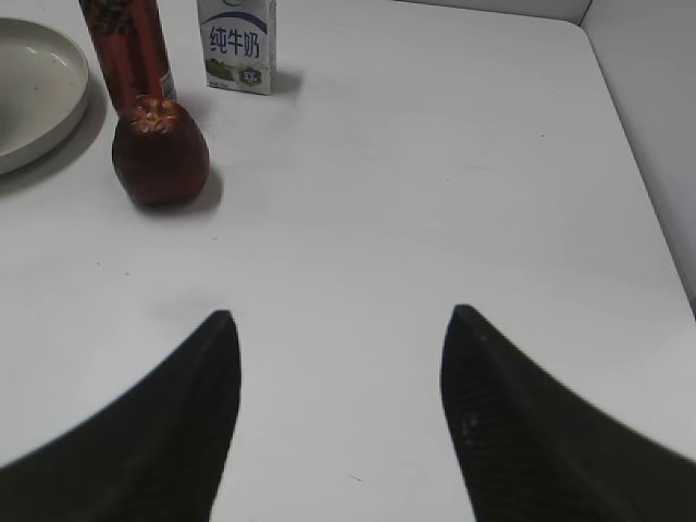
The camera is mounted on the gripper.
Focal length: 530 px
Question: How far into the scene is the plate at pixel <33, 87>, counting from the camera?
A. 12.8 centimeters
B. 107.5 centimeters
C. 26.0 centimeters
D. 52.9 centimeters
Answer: D. 52.9 centimeters

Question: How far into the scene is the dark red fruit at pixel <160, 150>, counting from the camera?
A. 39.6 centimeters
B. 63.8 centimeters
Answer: A. 39.6 centimeters

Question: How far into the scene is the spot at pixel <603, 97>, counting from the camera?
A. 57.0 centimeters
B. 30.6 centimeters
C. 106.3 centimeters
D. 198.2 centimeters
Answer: A. 57.0 centimeters

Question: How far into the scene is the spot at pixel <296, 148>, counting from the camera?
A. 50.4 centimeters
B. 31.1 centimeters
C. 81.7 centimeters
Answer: A. 50.4 centimeters

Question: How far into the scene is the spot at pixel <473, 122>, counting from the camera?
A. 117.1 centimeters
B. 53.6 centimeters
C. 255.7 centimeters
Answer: B. 53.6 centimeters

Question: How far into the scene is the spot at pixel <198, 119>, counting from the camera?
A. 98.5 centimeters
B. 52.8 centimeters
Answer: B. 52.8 centimeters

